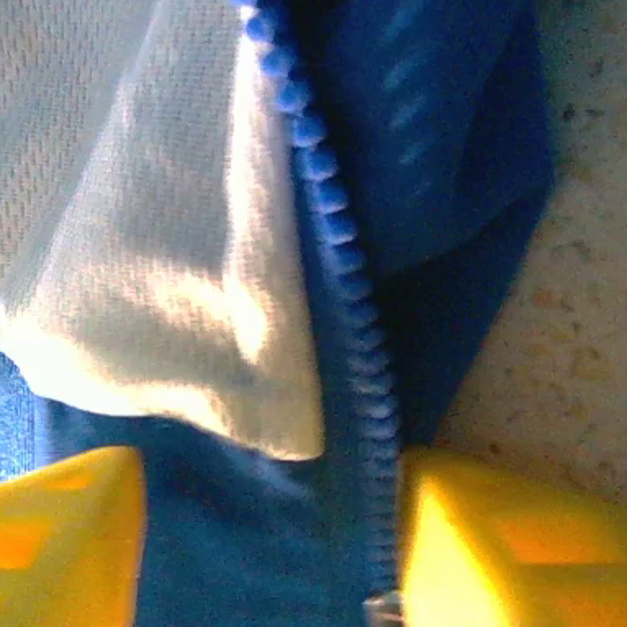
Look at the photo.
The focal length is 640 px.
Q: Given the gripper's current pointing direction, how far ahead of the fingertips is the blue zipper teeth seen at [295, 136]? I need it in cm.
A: 0.5
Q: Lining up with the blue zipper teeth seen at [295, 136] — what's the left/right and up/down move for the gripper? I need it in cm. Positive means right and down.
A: 0.3, -5.0
